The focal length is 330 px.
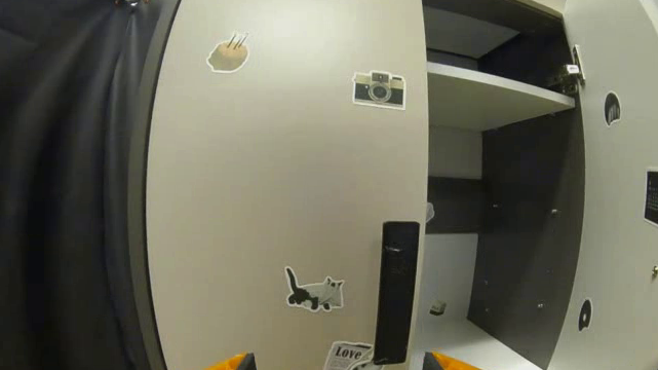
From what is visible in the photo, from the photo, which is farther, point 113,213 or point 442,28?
point 113,213

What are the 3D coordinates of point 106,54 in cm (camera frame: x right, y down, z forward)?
(-66.0, -45.7, 74.3)

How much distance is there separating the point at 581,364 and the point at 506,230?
28.2 centimetres

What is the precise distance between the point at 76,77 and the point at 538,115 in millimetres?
1005

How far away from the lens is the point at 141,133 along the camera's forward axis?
244 mm

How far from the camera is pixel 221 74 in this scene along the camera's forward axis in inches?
10.18

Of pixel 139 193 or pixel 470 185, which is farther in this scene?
pixel 470 185

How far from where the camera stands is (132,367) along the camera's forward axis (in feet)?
2.330

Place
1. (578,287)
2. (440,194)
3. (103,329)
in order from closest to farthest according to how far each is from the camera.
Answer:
(578,287) < (440,194) < (103,329)

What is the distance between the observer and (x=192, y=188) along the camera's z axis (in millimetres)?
252

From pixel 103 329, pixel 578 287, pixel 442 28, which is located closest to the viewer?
pixel 578 287

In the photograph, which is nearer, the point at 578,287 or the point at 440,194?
the point at 578,287

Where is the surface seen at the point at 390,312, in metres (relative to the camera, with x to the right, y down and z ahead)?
(0.048, 0.113, 0.236)

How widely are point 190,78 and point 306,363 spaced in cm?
30.8

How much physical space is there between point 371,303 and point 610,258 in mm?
286

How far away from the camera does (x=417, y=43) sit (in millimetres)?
281

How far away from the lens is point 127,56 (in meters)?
0.817

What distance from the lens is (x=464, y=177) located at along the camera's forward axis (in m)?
0.571

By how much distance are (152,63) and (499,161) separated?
0.536m

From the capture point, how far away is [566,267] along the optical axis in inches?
13.37

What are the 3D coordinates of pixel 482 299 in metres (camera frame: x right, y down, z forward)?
(0.286, 0.236, 0.526)

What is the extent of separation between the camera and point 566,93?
351 millimetres

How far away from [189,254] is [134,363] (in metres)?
0.840
